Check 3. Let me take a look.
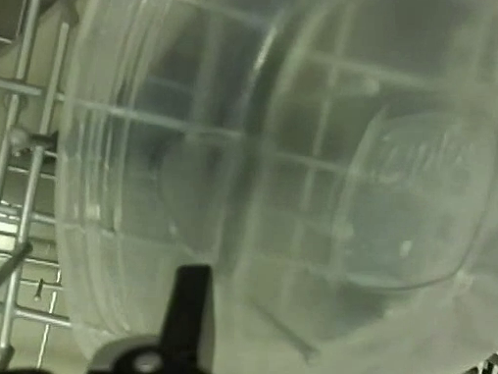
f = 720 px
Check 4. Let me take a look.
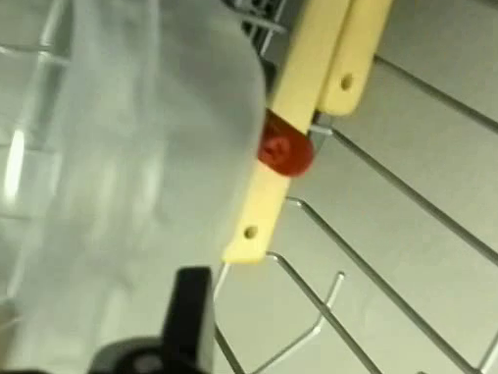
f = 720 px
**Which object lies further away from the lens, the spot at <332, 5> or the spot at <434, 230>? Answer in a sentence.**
Between the spot at <332, 5> and the spot at <434, 230>, the greater distance from the camera belongs to the spot at <434, 230>.

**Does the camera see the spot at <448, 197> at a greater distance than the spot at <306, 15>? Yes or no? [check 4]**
Yes.

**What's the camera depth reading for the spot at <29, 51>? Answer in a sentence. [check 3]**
The spot at <29, 51> appears at a camera distance of 247 millimeters.

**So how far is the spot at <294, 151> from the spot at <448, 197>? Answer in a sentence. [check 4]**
The distance of the spot at <294, 151> from the spot at <448, 197> is about 250 millimeters.

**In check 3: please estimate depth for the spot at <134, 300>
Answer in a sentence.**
The picture puts the spot at <134, 300> at a depth of 205 millimeters.

